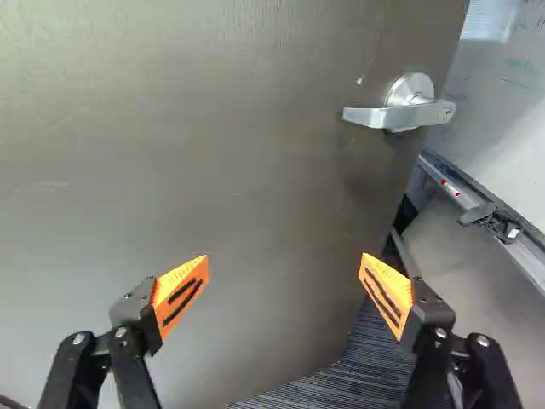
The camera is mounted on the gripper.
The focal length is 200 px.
Depth check: is the spot at (290, 106) in front of the spot at (372, 167) from the camera's point of view?
A: Yes B: No
Answer: A
Depth to the dark door located at (214, 171), please.
A: 0.27 m B: 0.76 m C: 0.46 m
Answer: A
How far into the scene is the spot at (98, 212), counting from the camera?
A: 0.54 m B: 0.37 m C: 0.26 m
Answer: C
Which is closest to the camera between the spot at (116, 272) and the spot at (217, 122)?
A: the spot at (217, 122) B: the spot at (116, 272)
Answer: A
Give me the depth of the silver lever located at (375, 116).
A: 0.25 m B: 0.12 m
Answer: A
Is the spot at (493, 200) farther from the camera than the spot at (257, 141), or is it the other way around?
A: the spot at (257, 141) B: the spot at (493, 200)
Answer: B
